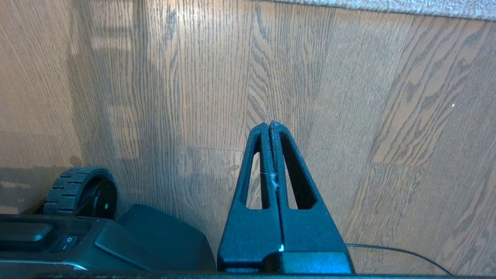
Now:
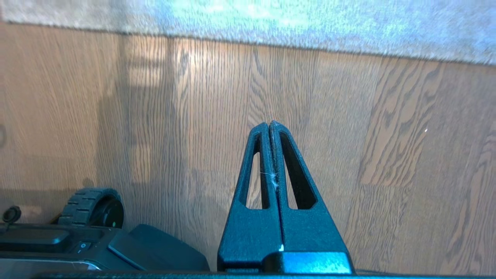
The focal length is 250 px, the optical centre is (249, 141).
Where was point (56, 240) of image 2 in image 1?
[38, 236]
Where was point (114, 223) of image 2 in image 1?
[106, 205]
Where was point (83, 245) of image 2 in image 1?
[69, 239]
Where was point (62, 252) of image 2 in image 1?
[45, 250]
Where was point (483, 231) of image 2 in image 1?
[495, 210]
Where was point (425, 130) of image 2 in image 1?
[452, 105]
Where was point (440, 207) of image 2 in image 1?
[454, 186]
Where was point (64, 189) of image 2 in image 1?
[51, 167]
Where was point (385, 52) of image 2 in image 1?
[419, 9]
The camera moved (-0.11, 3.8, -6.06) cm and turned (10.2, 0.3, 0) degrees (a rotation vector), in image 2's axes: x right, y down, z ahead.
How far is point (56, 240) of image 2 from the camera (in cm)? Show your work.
In image 1: (38, 236)
Lens distortion: small
Corrected for the turn = (38, 236) rotated by (-10.2, -0.3, 0) degrees = (16, 292)
Disparity in y = 292 - 240 = 52 px
Pixels from centre = 292 - 141 = 151 px
Depth = (focal length * move down - pixels from centre * move ahead) / disparity = (250 * 3.8 - 151 * (-6.06)) / 52 = (950 - (-915.06)) / 52 = 1865.06 / 52 = 35.9 cm
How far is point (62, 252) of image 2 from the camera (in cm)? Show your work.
In image 1: (45, 250)
Lens distortion: small
Corrected for the turn = (45, 250) rotated by (-10.2, -0.3, 0) degrees = (22, 309)
Disparity in y = 309 - 252 = 57 px
Pixels from centre = 309 - 141 = 168 px
Depth = (focal length * move down - pixels from centre * move ahead) / disparity = (250 * 3.8 - 168 * (-6.06)) / 57 = (950 - (-1018.08)) / 57 = 1968.08 / 57 = 34.5 cm
